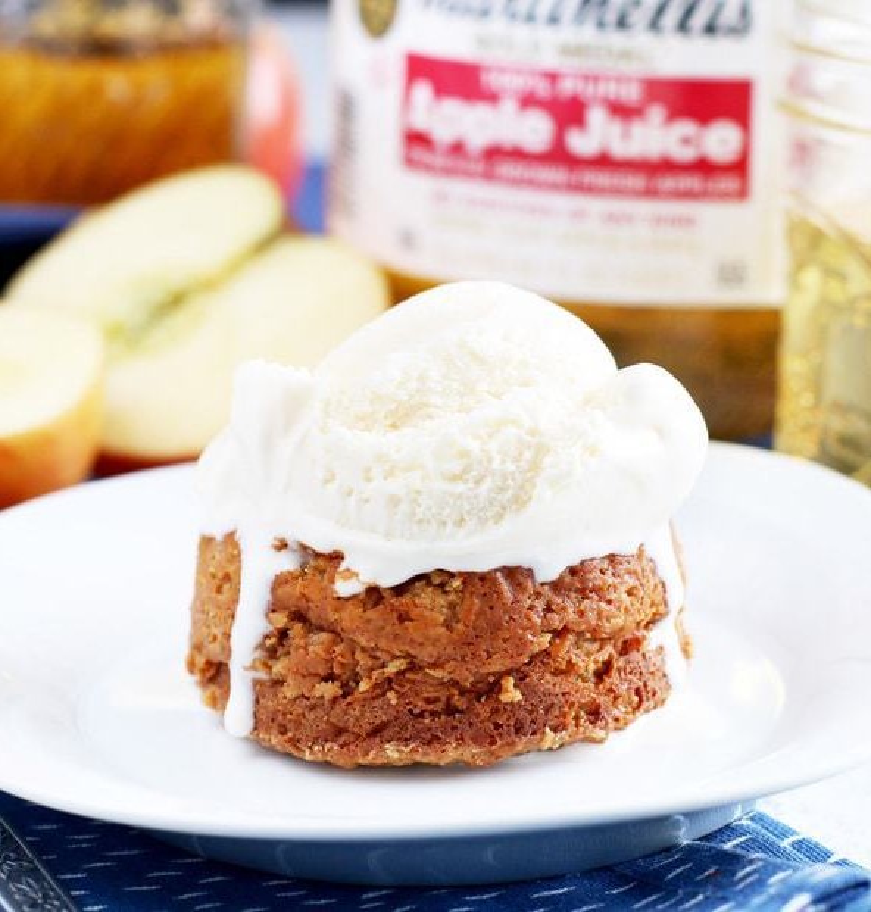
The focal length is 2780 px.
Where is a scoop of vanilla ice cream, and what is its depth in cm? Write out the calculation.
Position in the image: (456, 442)
Opposite edges: (205, 455), (704, 428)
Size in the image = √((704 - 205)² + (455 - 428)²) = 500 px
Real size ≈ 7.3 cm
Depth = focal length × real size / size in the image = 2780 × 7.3 / 500 = 40.6 cm
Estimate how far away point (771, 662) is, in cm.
43.3
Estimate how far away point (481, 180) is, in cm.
55.9
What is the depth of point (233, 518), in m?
0.417
